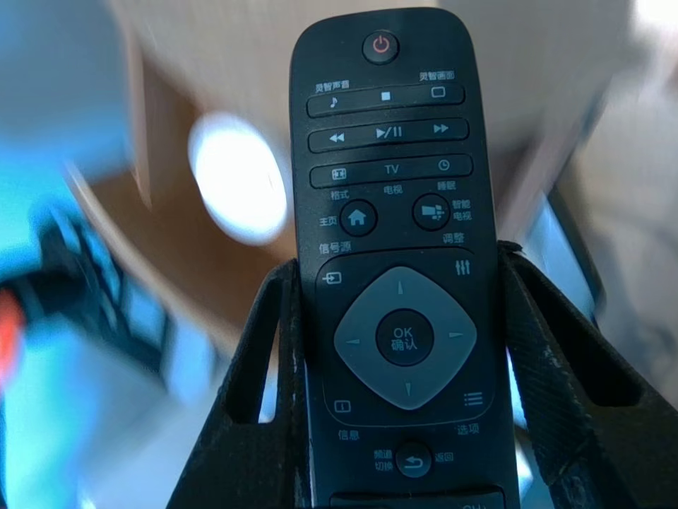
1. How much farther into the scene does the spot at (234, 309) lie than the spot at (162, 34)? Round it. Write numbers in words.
nine centimetres
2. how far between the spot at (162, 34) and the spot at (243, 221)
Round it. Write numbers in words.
fourteen centimetres
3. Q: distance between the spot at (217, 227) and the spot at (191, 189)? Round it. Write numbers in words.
four centimetres
